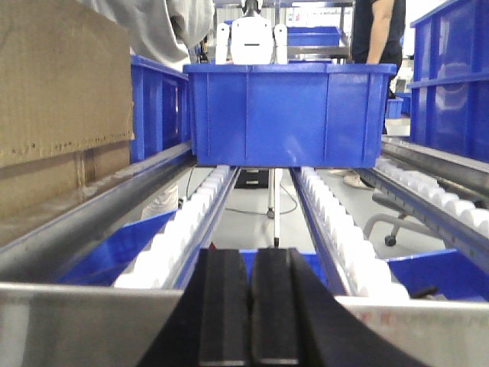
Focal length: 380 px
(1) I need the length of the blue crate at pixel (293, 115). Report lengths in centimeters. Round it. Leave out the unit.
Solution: 34
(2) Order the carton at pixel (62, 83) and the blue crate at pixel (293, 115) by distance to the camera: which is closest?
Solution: carton
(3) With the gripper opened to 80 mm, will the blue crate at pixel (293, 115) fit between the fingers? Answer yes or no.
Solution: no
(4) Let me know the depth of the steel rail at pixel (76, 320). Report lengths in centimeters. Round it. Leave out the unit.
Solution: 17
